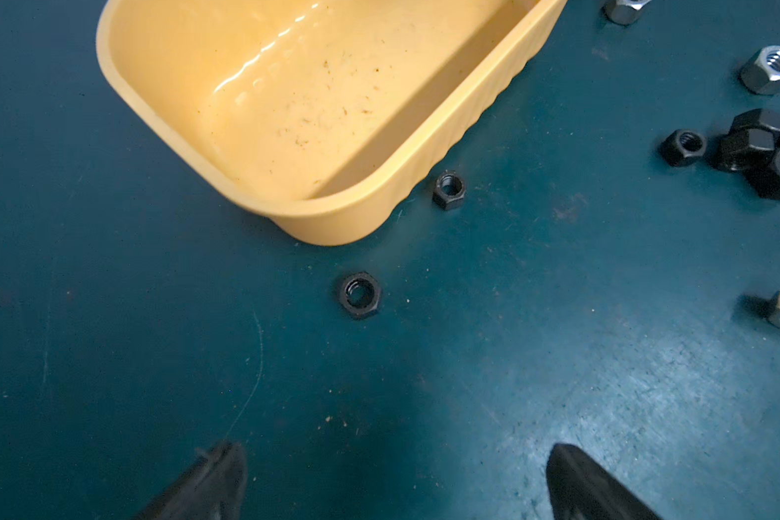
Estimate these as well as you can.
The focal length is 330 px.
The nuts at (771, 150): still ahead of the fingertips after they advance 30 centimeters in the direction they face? No
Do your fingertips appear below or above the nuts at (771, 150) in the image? Below
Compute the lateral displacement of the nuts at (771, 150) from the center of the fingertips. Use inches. right by 8
